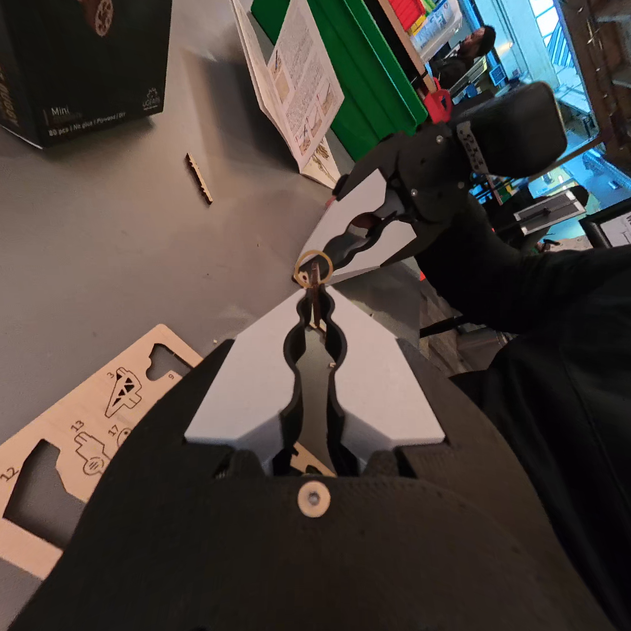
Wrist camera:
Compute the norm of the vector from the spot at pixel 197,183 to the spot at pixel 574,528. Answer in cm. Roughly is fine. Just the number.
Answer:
38
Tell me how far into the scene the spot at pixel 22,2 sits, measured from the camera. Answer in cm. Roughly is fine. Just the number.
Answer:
9
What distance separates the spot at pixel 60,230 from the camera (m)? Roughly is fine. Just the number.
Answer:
0.13
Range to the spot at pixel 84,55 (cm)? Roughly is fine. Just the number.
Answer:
12
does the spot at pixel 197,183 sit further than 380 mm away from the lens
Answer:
no
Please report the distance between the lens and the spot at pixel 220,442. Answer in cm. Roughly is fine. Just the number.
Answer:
6
